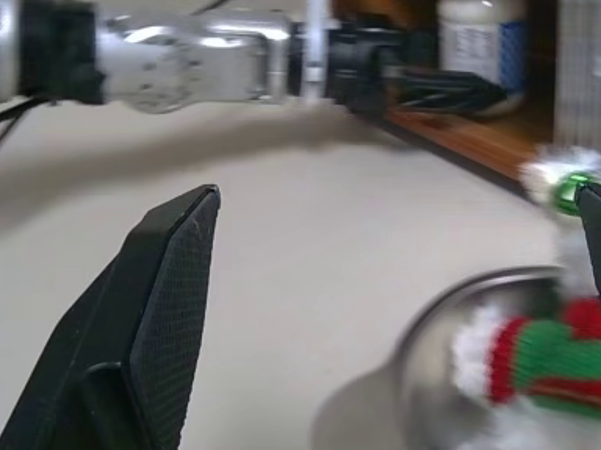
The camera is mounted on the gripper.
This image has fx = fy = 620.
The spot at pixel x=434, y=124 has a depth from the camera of 16 in.
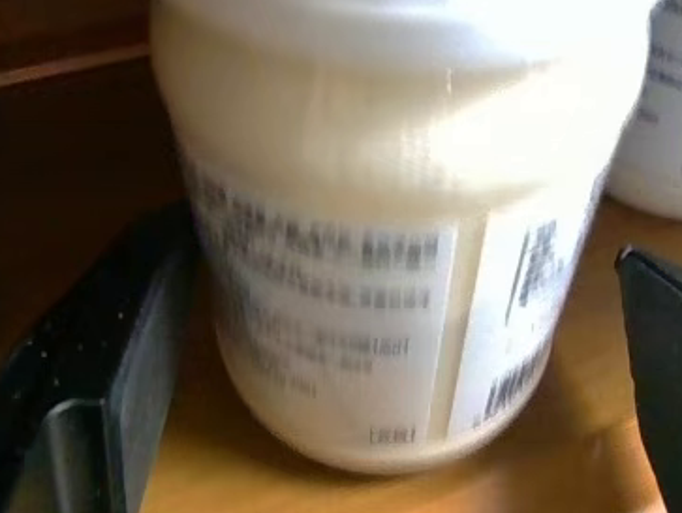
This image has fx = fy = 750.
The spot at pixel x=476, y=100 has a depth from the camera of 3 in.
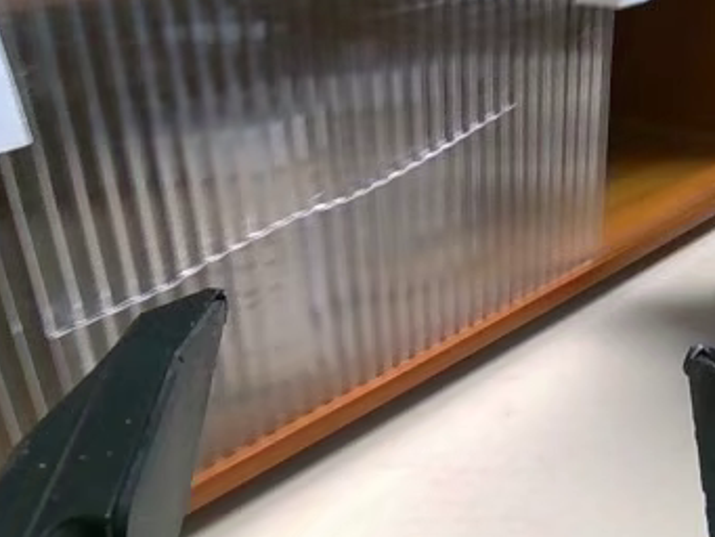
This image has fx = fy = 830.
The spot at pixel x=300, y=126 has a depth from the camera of 9 in.
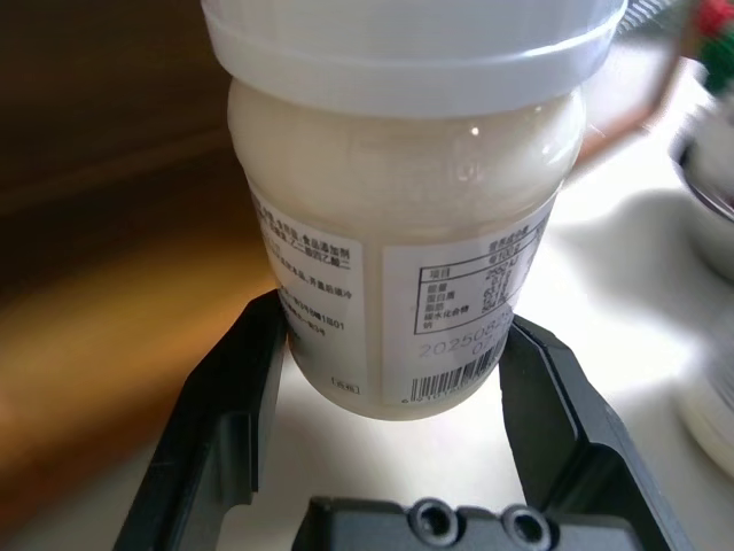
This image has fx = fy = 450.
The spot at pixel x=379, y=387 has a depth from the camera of 3 in.
